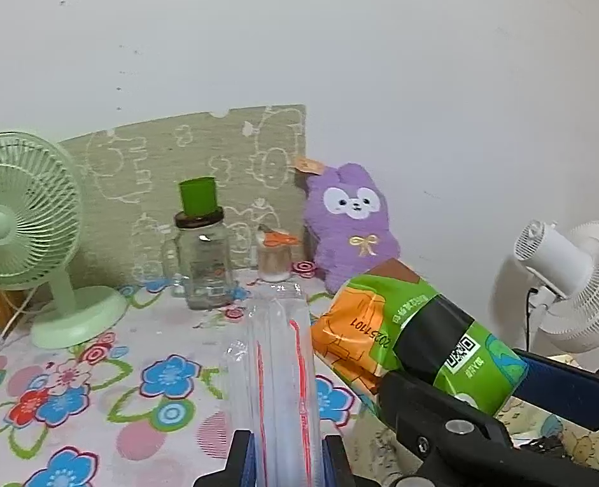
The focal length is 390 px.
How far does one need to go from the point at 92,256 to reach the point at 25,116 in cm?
29.2

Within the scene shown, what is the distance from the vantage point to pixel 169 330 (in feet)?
1.68

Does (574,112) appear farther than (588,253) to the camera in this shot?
Yes

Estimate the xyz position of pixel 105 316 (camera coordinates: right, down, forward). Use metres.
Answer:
(-0.293, 0.099, 0.535)

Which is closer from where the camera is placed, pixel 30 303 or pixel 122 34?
pixel 122 34

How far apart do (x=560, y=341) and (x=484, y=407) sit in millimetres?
722

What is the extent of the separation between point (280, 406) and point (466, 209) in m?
0.75

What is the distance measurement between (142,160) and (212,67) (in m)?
0.19

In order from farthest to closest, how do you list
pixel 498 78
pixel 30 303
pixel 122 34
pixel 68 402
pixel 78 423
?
1. pixel 498 78
2. pixel 30 303
3. pixel 122 34
4. pixel 68 402
5. pixel 78 423

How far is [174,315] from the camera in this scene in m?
0.55

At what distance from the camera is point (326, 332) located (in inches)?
5.13

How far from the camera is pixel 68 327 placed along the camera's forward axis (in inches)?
19.61

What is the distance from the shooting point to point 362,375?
125 mm

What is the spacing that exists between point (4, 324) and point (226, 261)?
0.47 meters

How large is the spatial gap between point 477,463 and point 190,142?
0.64 m

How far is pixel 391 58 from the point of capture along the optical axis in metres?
0.64

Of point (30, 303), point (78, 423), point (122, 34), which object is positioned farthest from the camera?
point (30, 303)

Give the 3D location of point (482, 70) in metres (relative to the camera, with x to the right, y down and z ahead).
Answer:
(0.352, -0.364, 0.665)

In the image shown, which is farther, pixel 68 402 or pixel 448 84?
pixel 448 84

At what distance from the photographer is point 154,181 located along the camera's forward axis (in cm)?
62.9

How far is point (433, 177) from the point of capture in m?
0.72

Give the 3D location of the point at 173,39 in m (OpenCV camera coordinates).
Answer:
(-0.194, -0.347, 0.558)

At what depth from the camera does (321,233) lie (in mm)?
610
